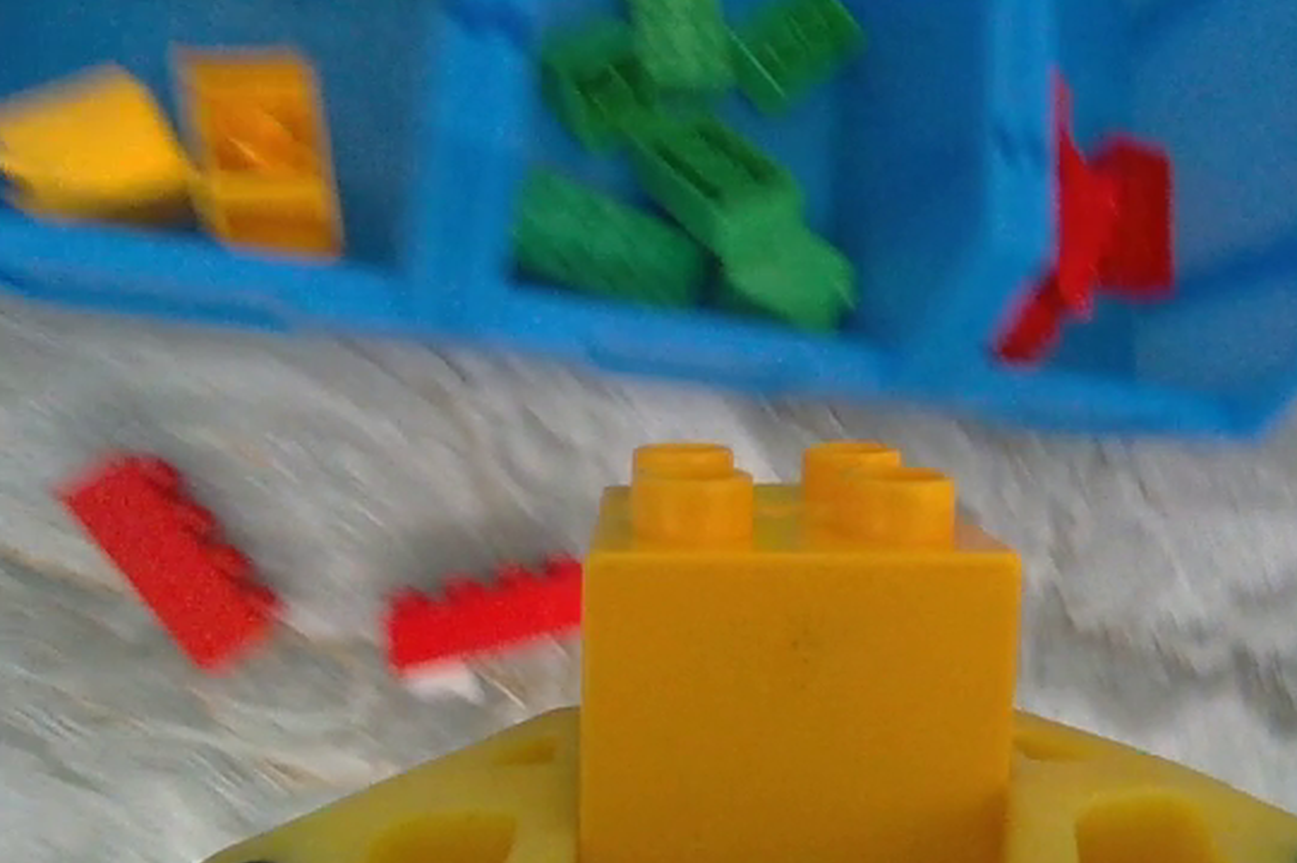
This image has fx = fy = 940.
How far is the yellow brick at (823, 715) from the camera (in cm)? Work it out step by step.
True size ~ 3.0 cm
Opposite edges: (584, 712), (1010, 718)
Apparent size = sqrt((1010 - 584)**2 + (718 - 712)**2) = 426 px
Distance from the camera = focal length * true size / apparent size = 940 * 3.0 / 426 = 6.6 cm
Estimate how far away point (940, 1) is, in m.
0.307
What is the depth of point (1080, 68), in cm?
43.0
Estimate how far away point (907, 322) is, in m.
0.303
